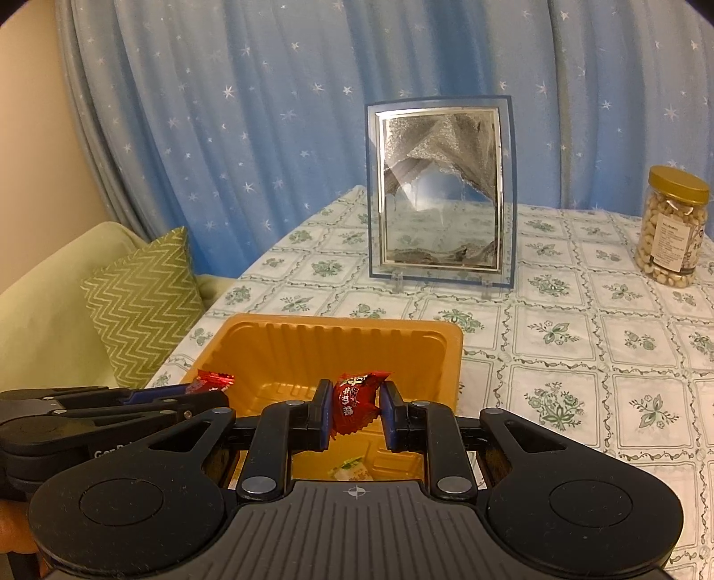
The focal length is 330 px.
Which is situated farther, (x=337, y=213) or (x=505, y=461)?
(x=337, y=213)

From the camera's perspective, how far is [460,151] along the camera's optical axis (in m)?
0.325

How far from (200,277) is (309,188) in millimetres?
452

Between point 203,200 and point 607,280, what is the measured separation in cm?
104.8

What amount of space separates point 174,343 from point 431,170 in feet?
2.509

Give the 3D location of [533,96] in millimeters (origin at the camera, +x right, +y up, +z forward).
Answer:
(300, 361, 423)

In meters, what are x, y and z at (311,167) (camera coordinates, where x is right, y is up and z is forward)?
(-0.106, 0.332, 0.729)

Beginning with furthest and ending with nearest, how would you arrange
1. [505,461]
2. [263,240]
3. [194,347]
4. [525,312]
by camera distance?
[263,240] → [194,347] → [525,312] → [505,461]

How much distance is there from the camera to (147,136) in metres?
0.868

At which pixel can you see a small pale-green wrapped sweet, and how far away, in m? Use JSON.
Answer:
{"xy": [350, 469], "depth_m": 0.220}

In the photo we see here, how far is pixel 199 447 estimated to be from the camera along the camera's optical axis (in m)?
0.066

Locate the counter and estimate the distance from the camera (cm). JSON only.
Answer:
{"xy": [558, 339], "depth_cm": 28.1}

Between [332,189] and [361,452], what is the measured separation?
639 millimetres

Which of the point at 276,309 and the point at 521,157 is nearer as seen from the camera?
the point at 276,309

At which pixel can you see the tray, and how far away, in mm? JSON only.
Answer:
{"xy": [339, 339], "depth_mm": 271}

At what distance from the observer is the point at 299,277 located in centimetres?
47.0

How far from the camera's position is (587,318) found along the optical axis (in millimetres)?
292

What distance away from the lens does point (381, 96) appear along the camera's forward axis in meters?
0.569

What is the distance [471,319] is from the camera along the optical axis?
1.088 ft

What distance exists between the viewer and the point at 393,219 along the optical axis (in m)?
0.381
